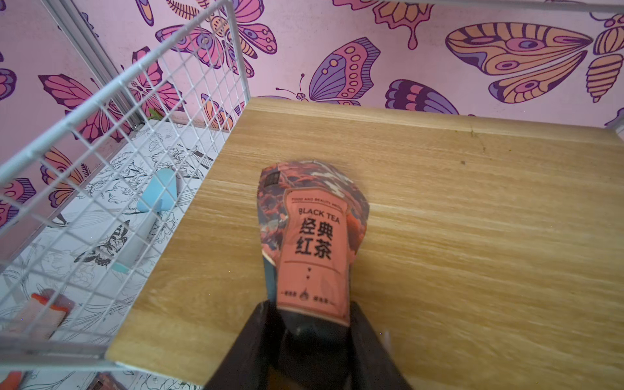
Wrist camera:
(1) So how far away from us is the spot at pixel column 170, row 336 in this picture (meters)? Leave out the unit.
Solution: 0.094
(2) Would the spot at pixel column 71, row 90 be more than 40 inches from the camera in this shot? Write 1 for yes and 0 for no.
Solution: 0
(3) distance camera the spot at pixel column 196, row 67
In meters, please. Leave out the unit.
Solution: 0.470
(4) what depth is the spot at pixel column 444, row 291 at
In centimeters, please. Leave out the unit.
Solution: 10.4
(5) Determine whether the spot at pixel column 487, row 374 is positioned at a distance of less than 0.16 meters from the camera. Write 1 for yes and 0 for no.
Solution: 1
